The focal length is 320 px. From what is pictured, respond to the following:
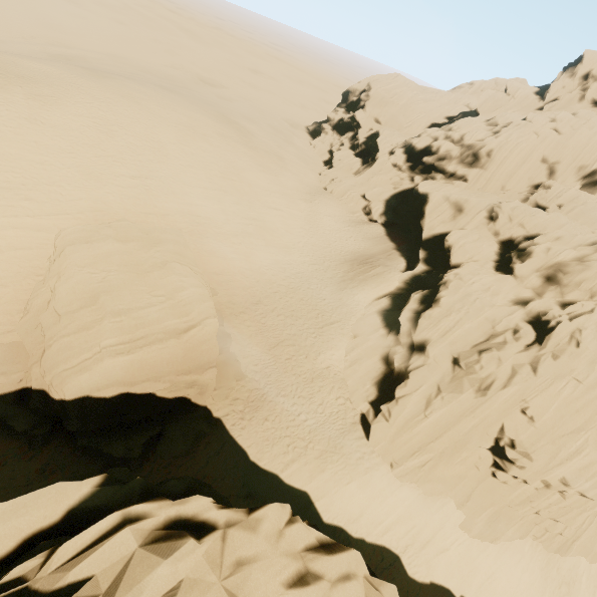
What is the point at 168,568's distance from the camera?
4.78 m

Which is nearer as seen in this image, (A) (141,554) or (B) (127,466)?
(A) (141,554)

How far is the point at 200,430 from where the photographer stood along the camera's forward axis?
1690 cm

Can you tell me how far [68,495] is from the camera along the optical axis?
6390mm

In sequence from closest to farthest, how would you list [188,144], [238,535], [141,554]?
1. [141,554]
2. [238,535]
3. [188,144]

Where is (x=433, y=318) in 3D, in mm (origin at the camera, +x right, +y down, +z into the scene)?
(9463, 1402, 22410)

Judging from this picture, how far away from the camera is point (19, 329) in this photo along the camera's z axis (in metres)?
14.5

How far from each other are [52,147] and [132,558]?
89.2ft

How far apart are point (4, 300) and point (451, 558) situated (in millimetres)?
26814

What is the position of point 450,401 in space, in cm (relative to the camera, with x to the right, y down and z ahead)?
(869, 593, 1835)

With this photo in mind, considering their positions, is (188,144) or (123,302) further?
(188,144)

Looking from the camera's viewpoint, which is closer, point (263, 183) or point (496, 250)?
point (496, 250)

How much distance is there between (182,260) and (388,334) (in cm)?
1558

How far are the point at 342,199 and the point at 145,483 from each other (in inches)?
1671

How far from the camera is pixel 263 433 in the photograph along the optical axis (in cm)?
1794

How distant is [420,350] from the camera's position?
21857 mm

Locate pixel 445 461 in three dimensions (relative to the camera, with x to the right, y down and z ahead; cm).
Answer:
(850, 937, 1840)

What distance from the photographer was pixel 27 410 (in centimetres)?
1409

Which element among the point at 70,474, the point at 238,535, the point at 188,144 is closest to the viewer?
the point at 238,535

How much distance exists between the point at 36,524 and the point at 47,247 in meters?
17.3

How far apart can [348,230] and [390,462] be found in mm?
26442

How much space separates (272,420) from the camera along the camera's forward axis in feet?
61.0

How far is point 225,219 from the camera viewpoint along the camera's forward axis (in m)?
27.9
